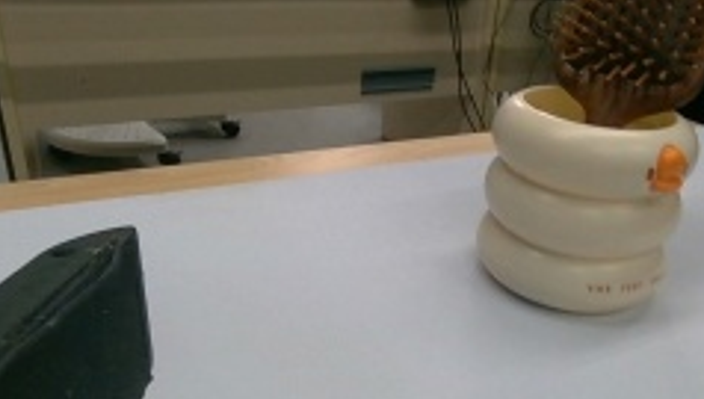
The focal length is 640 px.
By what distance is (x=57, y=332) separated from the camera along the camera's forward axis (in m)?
0.071

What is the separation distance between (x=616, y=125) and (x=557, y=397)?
0.487ft

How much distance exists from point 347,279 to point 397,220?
0.261 feet

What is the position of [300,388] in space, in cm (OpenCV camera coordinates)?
(-2.1, 7.9, 26.9)

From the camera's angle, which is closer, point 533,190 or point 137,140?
point 533,190

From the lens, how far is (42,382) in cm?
6.8

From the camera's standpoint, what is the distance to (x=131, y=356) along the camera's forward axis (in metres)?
0.088

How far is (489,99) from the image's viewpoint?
70.13 inches

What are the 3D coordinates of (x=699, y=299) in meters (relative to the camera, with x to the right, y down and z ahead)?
(0.191, 0.055, 0.341)

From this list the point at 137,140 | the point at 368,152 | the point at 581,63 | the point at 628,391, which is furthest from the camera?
the point at 137,140

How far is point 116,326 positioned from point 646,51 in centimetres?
30.4

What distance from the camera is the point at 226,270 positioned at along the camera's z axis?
1.155 feet

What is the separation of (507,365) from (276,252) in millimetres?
148

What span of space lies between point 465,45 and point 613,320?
144.6cm

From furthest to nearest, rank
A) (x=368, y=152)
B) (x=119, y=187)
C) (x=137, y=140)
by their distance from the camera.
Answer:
(x=137, y=140)
(x=368, y=152)
(x=119, y=187)

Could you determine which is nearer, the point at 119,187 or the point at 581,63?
the point at 581,63

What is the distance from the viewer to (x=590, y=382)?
278mm

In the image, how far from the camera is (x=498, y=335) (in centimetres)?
30.7

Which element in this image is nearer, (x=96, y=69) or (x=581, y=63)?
(x=581, y=63)

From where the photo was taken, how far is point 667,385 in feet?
0.909

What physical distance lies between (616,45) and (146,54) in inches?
48.70

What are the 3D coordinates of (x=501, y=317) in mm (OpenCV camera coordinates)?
(76, 60, 321)

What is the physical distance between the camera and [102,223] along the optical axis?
0.394 metres
